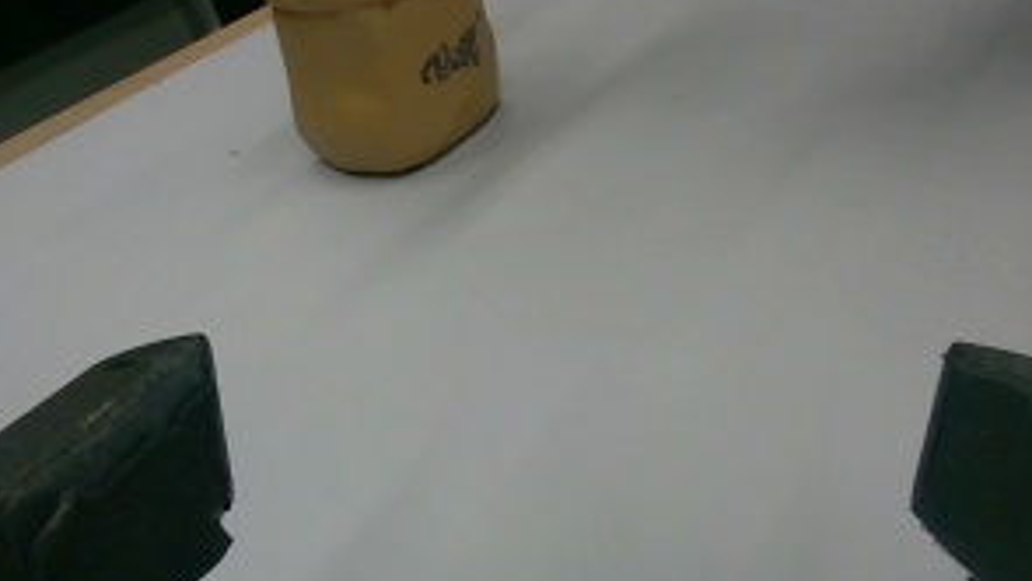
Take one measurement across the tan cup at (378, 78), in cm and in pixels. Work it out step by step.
Real span ≈ 7.7 cm
Edge pixels: (288, 78), (495, 78)
Span in the image = 495 - 288 = 207 px
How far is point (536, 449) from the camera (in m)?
0.18
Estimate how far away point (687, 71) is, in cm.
31.2
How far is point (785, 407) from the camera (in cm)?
17.8
